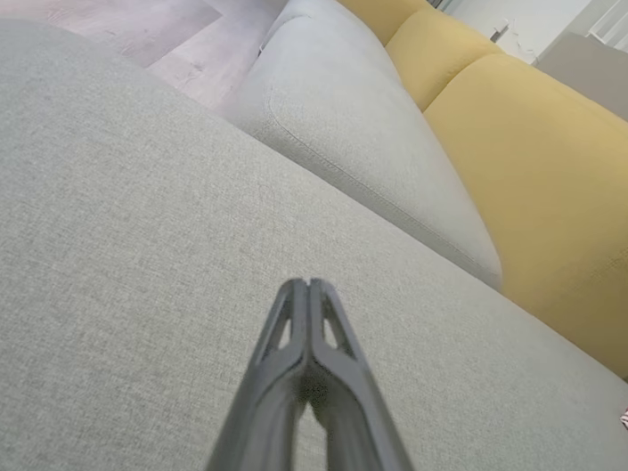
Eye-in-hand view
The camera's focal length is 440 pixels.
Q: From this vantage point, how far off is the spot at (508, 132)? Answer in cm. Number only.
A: 114.8
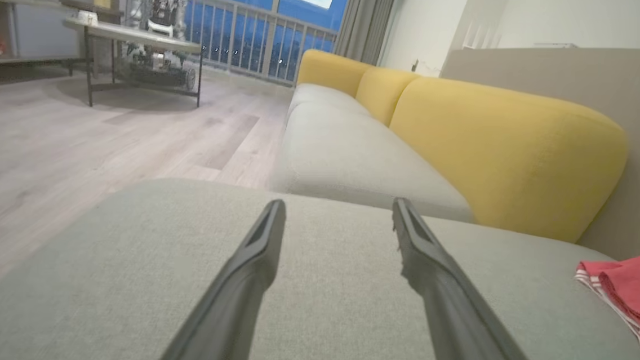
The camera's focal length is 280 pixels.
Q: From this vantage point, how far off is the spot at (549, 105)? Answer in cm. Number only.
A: 69.0
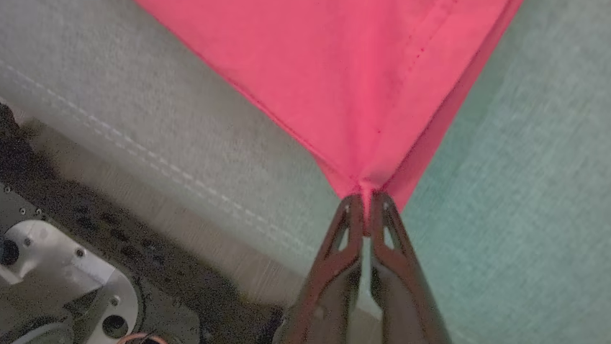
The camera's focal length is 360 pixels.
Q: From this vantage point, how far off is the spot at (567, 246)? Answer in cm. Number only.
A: 13.3
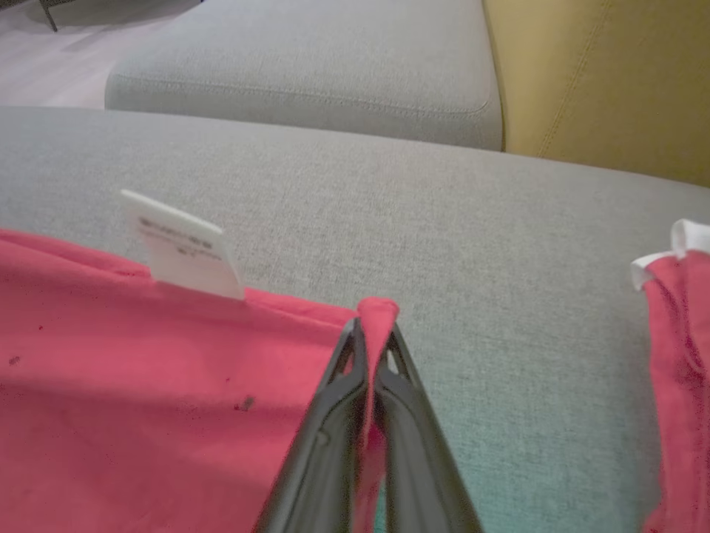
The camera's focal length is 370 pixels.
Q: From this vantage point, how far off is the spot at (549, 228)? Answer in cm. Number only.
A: 23.1
